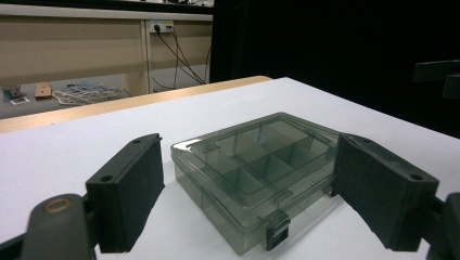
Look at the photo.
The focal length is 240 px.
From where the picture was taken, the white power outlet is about 1.661 meters away.
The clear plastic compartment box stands 0.046 meters high.
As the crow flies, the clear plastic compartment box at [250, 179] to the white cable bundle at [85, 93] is 2.212 meters.
